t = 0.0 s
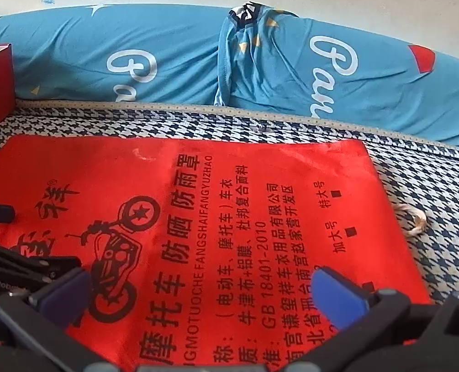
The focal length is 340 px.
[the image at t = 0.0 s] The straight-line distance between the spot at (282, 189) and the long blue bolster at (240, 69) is 22.3 cm.
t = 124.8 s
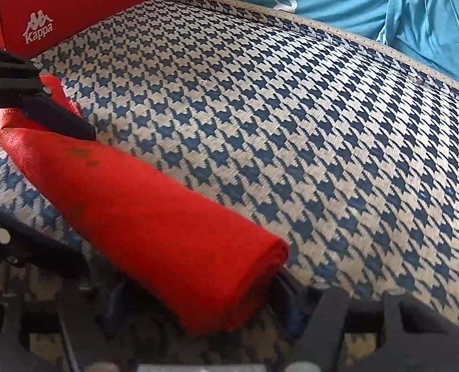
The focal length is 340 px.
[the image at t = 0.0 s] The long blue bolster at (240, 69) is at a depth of 49.0 cm.
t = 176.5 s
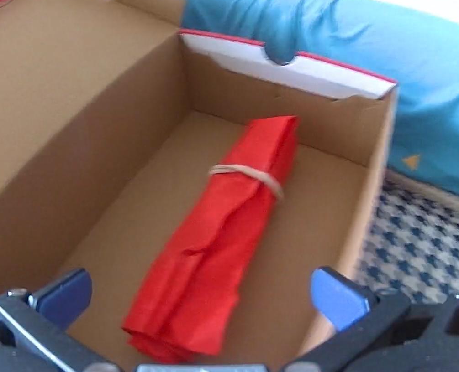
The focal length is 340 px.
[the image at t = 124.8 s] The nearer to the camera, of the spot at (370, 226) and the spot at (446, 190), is the spot at (370, 226).
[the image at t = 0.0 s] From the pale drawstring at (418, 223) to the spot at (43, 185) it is 41.9 cm.
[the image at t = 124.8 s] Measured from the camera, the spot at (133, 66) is 32.1 cm away.
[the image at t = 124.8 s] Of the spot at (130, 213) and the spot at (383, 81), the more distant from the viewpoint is the spot at (383, 81).
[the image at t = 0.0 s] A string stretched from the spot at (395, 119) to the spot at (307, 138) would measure 17.6 cm.
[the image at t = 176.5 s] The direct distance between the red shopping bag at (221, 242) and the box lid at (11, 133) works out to 21.1 cm.
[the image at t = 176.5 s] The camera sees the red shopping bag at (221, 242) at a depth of 28.2 cm.
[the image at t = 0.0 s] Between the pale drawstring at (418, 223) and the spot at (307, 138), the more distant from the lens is the spot at (307, 138).
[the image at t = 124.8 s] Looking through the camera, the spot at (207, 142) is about 24.7 cm away.
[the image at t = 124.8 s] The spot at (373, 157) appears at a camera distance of 25.9 cm.
